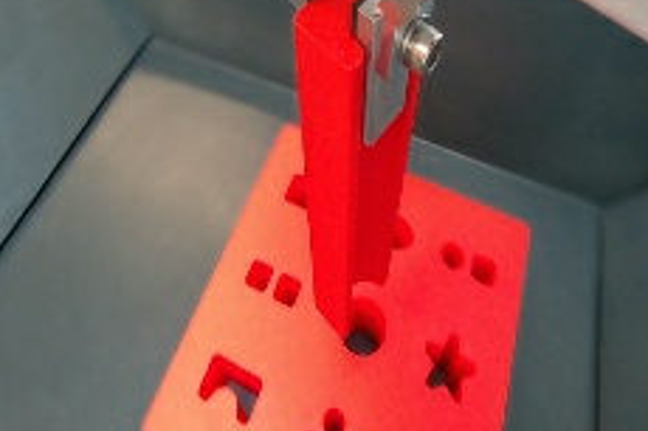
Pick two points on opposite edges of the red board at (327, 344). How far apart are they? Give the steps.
True span ≈ 22.9 cm
Edge pixels: (204, 293), (503, 417)
Span in pixels = √((503 - 204)² + (417 - 293)²) = 324 px
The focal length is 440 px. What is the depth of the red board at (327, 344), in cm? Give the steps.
Distance from the camera = focal length × true span / span in pixels = 440 × 22.9 / 324 = 31.1 cm
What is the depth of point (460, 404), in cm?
30.5
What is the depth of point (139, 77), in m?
0.522
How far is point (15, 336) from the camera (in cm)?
38.2
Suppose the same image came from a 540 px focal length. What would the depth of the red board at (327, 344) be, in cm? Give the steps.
Distance from the camera = focal length × true span / span in pixels = 540 × 22.9 / 324 = 38.2 cm
